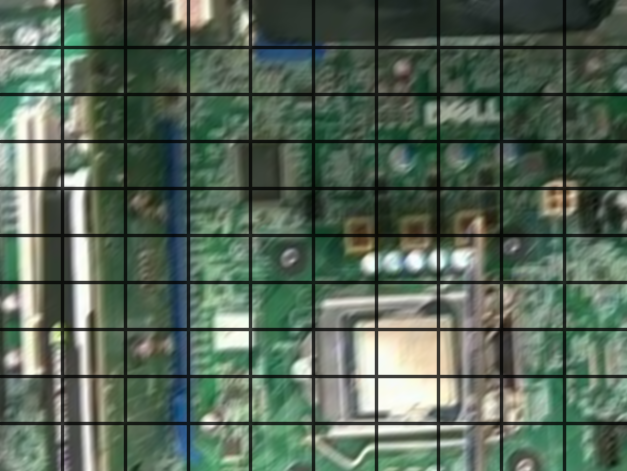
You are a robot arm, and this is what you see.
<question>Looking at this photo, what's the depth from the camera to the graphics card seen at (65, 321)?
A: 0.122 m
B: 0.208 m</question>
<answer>B</answer>
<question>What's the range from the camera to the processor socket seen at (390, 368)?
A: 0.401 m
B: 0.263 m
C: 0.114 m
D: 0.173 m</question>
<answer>B</answer>
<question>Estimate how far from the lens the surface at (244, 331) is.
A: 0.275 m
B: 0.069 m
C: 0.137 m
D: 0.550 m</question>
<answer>A</answer>
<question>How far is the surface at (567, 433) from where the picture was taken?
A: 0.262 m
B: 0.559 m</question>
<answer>A</answer>
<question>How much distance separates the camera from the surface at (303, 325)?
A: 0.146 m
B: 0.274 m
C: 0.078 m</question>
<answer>B</answer>
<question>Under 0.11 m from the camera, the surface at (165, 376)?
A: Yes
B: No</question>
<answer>B</answer>
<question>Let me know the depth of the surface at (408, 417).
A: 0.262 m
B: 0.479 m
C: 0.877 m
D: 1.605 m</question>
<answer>A</answer>
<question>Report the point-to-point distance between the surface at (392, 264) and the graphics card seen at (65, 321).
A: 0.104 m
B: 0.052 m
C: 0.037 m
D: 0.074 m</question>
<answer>A</answer>
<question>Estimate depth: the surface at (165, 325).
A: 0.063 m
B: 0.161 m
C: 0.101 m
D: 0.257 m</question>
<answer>D</answer>
